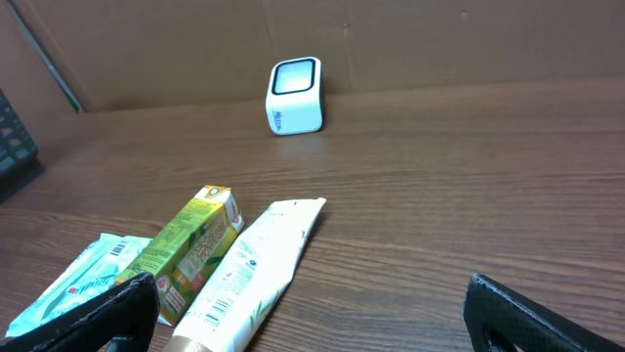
(1) Listing the teal packet @ (x=85, y=280) and the tube by position from left to right, someone accidentally reversed the order. Which ended up last, the teal packet @ (x=85, y=280) or the tube?
Solution: The teal packet.
(2) If a vertical crop line were drawn between the teal packet @ (x=85, y=280) and the tube, which side, left or right, should you keep to retain the teal packet @ (x=85, y=280)?
Solution: Left.
